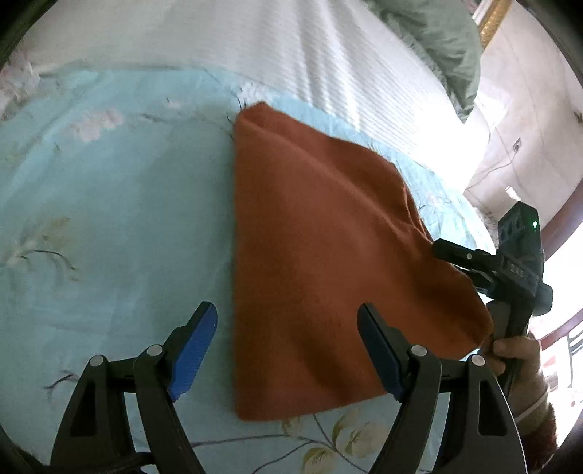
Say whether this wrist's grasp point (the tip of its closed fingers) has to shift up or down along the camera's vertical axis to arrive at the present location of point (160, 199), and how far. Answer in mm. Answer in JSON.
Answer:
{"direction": "up", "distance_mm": 75}

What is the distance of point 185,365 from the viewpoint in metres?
0.069

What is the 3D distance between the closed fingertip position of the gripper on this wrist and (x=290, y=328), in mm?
20

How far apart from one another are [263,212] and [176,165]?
0.343ft

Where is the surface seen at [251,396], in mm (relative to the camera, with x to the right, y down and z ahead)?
(-22, 94, 117)

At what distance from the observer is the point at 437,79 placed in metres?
0.339

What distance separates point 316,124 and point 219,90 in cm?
16.5

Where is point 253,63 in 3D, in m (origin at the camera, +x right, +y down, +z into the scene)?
(-0.054, -0.287, 0.268)

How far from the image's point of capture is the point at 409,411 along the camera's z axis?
43 millimetres

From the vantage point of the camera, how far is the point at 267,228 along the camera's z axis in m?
0.167

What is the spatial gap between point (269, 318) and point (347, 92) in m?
0.402

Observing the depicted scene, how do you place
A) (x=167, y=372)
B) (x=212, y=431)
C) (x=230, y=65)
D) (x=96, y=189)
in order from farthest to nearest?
(x=230, y=65) → (x=96, y=189) → (x=212, y=431) → (x=167, y=372)

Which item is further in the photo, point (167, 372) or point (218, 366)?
point (218, 366)

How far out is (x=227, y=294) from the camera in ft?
0.523

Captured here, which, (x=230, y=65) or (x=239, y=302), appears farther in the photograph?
(x=230, y=65)

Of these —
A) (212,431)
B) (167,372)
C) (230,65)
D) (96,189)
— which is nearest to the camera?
(167,372)

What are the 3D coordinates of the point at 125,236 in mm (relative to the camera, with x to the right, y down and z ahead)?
(-125, -8, 142)

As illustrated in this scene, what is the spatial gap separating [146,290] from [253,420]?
113 mm

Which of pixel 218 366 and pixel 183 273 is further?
pixel 183 273

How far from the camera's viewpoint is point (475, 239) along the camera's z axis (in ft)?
1.396

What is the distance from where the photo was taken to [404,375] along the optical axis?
2.39 inches

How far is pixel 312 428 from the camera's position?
126 millimetres

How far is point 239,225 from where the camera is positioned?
0.173 metres

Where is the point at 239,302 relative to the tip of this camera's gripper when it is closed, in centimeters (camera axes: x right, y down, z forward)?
(-3.3, 0.4, 1.9)

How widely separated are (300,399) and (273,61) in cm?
42.0

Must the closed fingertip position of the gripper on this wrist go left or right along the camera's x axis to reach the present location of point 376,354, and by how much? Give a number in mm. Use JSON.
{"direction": "right", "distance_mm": 38}

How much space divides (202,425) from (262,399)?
0.147ft
